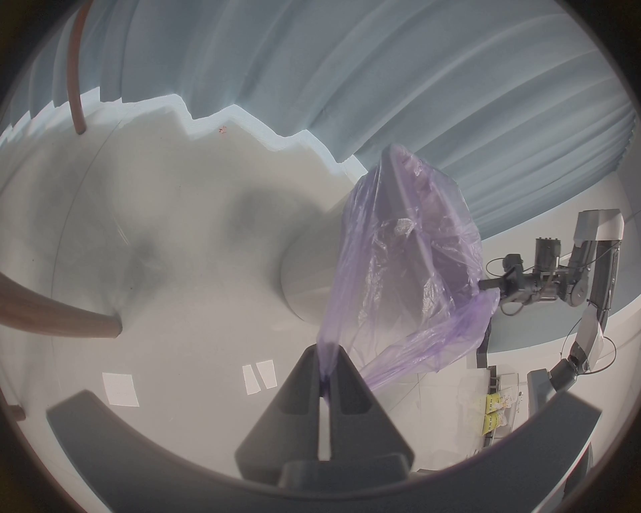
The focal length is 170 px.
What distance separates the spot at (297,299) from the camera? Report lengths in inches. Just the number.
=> 10.1
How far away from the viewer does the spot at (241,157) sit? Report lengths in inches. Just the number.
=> 12.7
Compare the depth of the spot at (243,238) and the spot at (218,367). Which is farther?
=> spot at (243,238)
